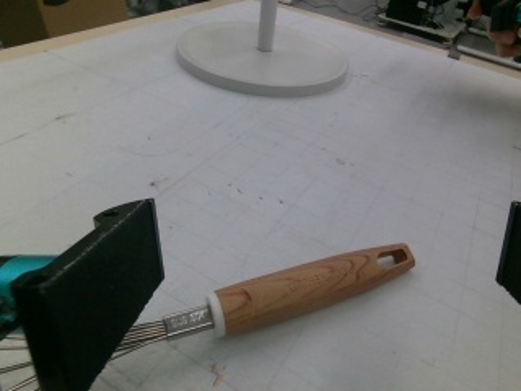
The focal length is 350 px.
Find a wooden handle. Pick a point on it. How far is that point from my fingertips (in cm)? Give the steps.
Where the fingertips would meet: pixel (326, 215), depth ≈ 11.2 cm
Wooden handle: pixel (284, 295), depth ≈ 16.5 cm
Ahead = object depth − fingertip depth = 16.5 − 11.2 = 5.3 cm
Right of the fingertips ≈ -1.5 cm
Down from the fingertips ≈ 4.0 cm
Total distance = √(ahead² + right² + down²) = √(5.3² + (-1.5)² + 4.0²) = 6.8 cm
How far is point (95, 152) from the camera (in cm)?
25.7
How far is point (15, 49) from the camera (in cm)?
37.2
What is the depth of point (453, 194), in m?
0.282
